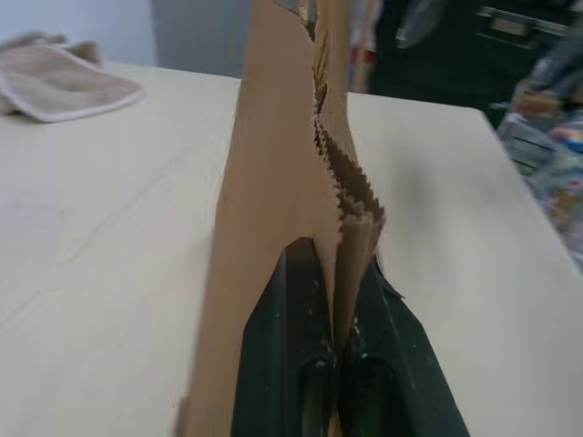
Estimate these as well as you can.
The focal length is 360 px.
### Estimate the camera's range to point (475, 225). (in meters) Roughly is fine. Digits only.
0.33

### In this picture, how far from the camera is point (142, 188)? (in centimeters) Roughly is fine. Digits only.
35

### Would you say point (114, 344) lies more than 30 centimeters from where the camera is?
No.

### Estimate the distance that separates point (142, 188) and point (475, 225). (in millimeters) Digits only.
320

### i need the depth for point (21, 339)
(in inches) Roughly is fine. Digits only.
8

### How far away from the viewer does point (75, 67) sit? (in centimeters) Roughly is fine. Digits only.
53

